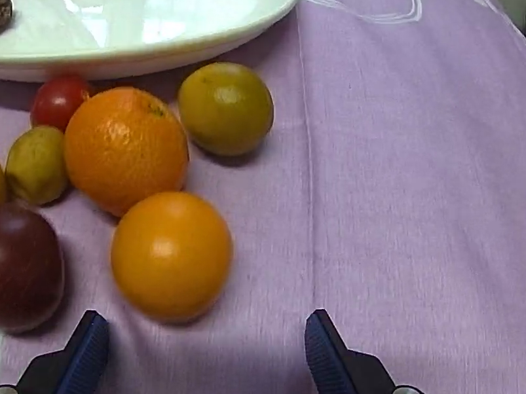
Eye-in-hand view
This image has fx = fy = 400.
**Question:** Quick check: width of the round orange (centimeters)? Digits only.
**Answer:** 3.6

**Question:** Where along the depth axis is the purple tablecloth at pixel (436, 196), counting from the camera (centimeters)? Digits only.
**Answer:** 16.7

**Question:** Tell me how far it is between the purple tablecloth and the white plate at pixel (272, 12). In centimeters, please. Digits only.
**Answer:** 11.9

